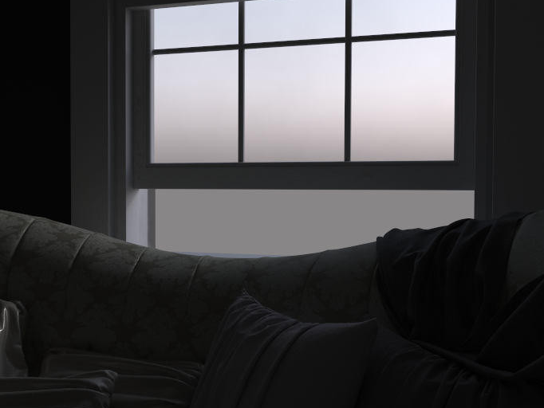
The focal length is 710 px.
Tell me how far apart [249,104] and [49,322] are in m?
1.09

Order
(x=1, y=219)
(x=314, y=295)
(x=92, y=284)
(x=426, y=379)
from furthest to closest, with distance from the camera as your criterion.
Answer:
(x=1, y=219), (x=92, y=284), (x=314, y=295), (x=426, y=379)

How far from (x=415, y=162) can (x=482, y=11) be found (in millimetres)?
553

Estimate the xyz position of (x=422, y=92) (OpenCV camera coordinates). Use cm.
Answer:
(54, -40, 251)

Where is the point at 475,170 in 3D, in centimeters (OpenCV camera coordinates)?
(69, -11, 237)

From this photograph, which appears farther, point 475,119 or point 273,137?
point 273,137

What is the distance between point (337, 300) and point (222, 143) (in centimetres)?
106

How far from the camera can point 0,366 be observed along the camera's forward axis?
81.6 inches

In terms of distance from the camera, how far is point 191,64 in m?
2.84

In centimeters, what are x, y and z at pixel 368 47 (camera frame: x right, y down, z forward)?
(35, -57, 258)

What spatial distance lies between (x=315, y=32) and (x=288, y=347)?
4.62 feet

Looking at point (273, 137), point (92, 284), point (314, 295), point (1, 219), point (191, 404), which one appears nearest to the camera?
point (191, 404)

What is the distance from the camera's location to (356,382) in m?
1.60

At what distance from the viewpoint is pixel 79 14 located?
2.89 meters

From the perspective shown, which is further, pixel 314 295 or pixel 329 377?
pixel 314 295

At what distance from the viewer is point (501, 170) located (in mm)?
2308

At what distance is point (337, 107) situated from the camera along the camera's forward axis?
2.62m

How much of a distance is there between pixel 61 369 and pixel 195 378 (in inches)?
16.4

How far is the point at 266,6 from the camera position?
8.92ft

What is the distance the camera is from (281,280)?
6.82 feet

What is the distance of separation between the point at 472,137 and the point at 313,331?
1109 mm

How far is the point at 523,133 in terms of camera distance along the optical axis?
2.28 m

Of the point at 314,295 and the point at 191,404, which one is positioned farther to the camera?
the point at 314,295
